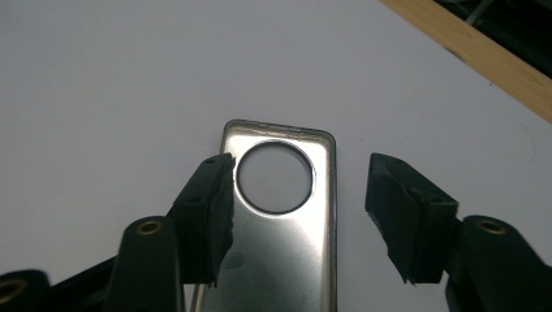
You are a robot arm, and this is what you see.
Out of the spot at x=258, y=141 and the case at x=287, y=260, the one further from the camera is the spot at x=258, y=141.
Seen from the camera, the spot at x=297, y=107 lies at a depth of 227 millimeters.
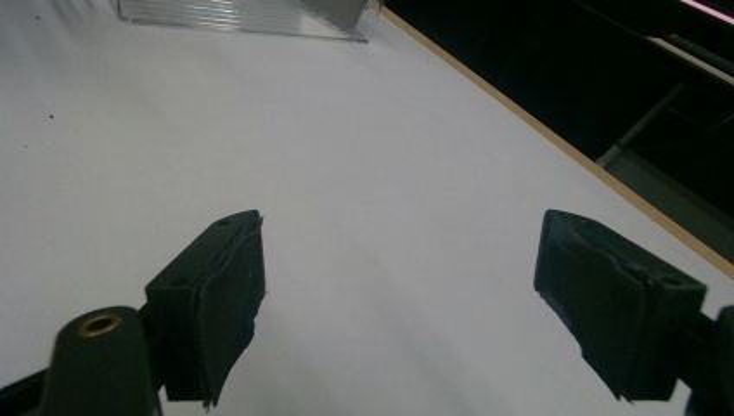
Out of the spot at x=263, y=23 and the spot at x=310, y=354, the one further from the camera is the spot at x=263, y=23.
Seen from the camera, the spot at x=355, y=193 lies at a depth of 236 millimeters.
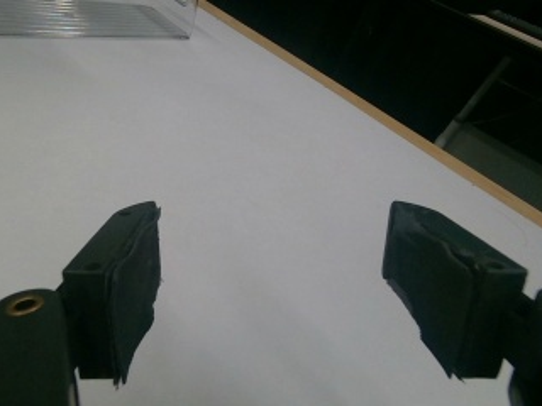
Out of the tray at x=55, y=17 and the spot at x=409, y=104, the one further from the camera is the spot at x=409, y=104.
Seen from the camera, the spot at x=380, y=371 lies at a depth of 186 millimeters.
